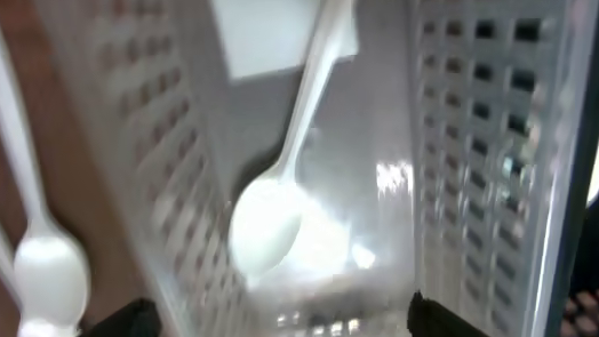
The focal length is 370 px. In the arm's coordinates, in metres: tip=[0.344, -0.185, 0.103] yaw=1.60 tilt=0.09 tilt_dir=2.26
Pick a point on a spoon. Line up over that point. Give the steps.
Spoon: at (271, 202)
Going straight down, the gripper lands at: (264, 178)
Error right in the picture ≈ 0.003 m
Error up in the picture ≈ -0.013 m
Picture right, in the arm's axes = (cos(yaw), sin(yaw)) = (cos(1.60), sin(1.60)) = (-0.029, 1.000)
Picture up, in the arm's axes = (-sin(yaw), cos(yaw)) = (-1.000, -0.029)
Move = error right · picture right + error up · picture up = 0.003 · (-0.029, 1.000) + (-0.013) · (-1.000, -0.029) = (0.013, 0.003) m
Goal = tip + move = (0.344, -0.185) + (0.013, 0.003) = (0.357, -0.182) m
Distance to move = √(0.013² + 0.003²) = 0.013 m
Already lined up (within 0.02 m)? 0.013 < 0.02, so yes
